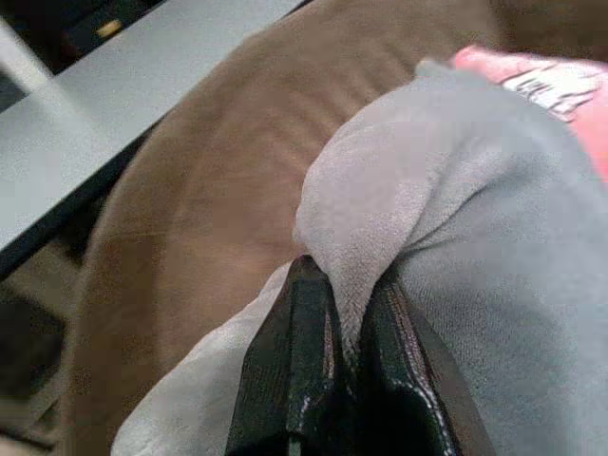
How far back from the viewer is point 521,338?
87mm

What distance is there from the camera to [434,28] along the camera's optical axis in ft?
1.419

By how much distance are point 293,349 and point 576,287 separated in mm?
73

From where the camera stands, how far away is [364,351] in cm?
6.8

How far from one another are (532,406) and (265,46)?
15.02 inches

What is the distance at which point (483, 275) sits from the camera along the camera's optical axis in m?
0.094

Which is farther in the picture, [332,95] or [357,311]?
[332,95]

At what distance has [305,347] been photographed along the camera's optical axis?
64mm

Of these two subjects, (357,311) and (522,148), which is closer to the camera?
(357,311)

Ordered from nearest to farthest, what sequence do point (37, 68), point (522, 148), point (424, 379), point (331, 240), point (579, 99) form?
point (424, 379) < point (331, 240) < point (522, 148) < point (579, 99) < point (37, 68)

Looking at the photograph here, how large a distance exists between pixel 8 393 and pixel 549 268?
3.740ft

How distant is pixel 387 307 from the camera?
70mm

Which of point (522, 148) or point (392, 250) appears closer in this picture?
point (392, 250)

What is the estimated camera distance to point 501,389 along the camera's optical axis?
8.4 cm

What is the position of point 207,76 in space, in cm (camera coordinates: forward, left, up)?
(36.4, 9.6, 14.4)

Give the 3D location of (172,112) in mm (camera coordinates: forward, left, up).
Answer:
(341, 121, 103)

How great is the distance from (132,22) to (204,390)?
896 millimetres

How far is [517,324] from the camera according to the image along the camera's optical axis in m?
0.089

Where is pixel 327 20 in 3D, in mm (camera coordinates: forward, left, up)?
(404, -19, 218)

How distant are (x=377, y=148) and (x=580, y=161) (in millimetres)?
69

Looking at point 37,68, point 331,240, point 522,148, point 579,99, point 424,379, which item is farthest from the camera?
point 37,68

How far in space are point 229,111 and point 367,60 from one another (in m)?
0.161

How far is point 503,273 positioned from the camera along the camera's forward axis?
3.69 inches
